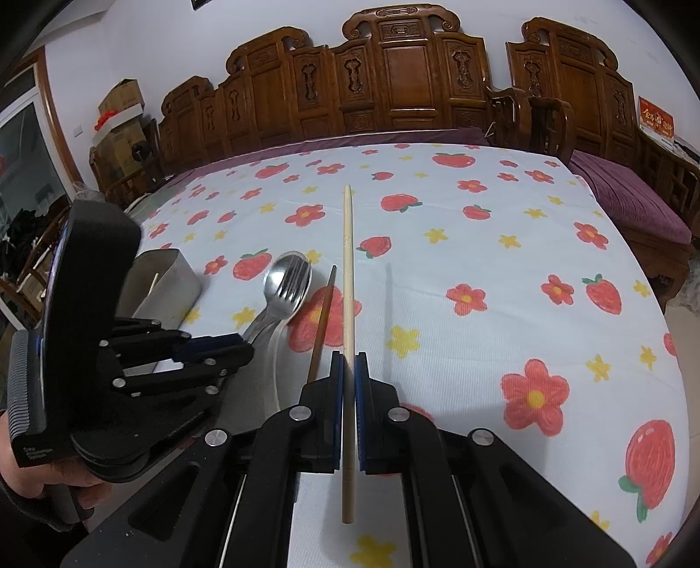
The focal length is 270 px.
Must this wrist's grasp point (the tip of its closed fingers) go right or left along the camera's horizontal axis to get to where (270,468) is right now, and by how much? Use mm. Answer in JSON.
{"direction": "left", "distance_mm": 21}

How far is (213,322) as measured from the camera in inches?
9.70

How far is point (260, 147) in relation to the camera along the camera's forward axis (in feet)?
4.12

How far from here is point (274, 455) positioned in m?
0.06

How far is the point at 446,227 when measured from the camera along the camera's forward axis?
28.0 centimetres

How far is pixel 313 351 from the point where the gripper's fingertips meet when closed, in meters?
0.08

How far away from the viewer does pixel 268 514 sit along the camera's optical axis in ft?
0.14

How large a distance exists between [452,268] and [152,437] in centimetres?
25.1

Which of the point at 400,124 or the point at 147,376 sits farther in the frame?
the point at 400,124

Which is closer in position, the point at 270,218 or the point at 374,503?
the point at 374,503

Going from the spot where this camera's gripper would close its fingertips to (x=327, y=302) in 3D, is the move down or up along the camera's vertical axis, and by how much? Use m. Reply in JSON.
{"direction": "up", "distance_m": 0.030}

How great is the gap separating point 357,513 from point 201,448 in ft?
0.36

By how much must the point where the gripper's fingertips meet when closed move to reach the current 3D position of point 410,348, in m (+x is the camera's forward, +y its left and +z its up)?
(0.060, -0.044, -0.002)

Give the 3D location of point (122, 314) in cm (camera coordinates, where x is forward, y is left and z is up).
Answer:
(26.8, 30.5, -2.6)

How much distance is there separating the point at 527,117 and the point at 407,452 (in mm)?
693

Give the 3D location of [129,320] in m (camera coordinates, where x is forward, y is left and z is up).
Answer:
(0.146, 0.157, -0.018)

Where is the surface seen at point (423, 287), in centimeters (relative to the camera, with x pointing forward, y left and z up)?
(22.6, -6.5, 0.6)

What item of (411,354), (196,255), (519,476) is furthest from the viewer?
(196,255)

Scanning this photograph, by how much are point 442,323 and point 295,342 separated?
0.12 metres

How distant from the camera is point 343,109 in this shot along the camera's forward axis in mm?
1029

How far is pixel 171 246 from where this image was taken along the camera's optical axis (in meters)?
0.40

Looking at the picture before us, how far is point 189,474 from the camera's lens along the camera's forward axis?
0.05 m

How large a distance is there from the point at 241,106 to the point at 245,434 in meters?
1.63

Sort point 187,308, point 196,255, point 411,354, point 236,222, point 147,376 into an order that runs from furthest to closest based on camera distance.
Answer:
point 236,222 → point 196,255 → point 187,308 → point 411,354 → point 147,376

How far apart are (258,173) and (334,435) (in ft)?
2.00

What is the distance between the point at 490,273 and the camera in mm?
221

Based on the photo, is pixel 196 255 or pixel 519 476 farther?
pixel 196 255
